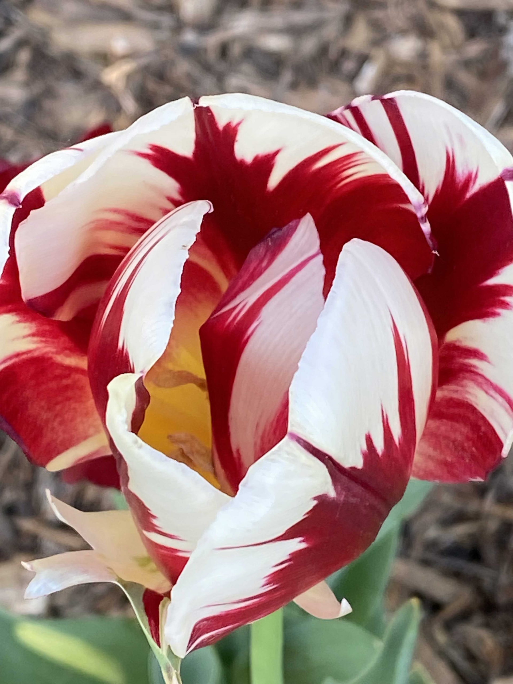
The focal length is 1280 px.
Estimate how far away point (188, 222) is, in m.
0.197
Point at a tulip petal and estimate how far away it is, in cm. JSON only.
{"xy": [319, 459], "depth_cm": 17.7}
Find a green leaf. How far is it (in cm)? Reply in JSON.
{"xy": [368, 582], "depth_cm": 31.8}
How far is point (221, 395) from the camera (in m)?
0.205
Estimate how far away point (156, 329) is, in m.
0.186
